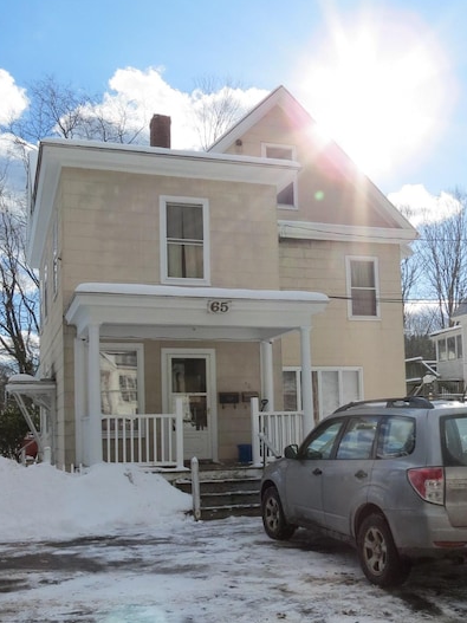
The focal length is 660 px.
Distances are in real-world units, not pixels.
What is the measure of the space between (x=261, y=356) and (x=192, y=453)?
2518 mm

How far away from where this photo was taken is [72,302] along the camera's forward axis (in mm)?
11818

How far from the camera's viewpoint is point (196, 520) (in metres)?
9.59

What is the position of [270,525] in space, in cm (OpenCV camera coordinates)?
(46, 266, 797)

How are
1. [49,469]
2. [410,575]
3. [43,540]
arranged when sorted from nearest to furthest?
[410,575], [43,540], [49,469]

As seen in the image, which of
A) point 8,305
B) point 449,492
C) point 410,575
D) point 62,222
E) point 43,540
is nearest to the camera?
point 449,492

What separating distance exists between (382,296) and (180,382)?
6.02 meters

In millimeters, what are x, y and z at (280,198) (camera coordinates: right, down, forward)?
(1191, -2824, 17049)

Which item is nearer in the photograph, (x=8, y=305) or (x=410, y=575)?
(x=410, y=575)

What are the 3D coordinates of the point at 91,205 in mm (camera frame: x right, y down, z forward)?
(-2789, -2066, 13282)

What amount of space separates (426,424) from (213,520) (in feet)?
16.8

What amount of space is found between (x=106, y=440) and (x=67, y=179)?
17.0 feet

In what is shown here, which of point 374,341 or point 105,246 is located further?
point 374,341

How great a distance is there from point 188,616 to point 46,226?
1284 cm

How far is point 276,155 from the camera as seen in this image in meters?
17.8

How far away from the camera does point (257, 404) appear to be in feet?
40.2

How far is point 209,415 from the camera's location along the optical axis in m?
13.6

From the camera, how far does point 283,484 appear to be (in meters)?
7.71

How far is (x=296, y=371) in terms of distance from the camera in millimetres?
15722

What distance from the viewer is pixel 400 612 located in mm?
4840

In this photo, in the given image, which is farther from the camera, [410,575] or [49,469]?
[49,469]

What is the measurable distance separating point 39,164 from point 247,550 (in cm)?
931

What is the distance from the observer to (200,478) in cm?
1106
